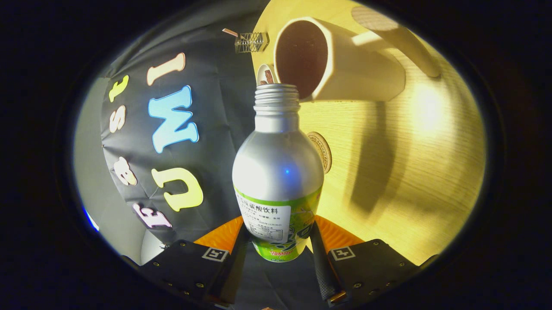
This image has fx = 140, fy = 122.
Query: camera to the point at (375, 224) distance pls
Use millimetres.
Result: 189 mm
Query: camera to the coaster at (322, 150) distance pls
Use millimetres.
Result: 285 mm
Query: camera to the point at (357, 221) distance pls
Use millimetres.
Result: 236 mm
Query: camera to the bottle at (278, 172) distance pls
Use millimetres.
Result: 74 mm
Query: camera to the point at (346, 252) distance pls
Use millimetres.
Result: 63 mm
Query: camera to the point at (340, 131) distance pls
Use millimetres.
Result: 225 mm
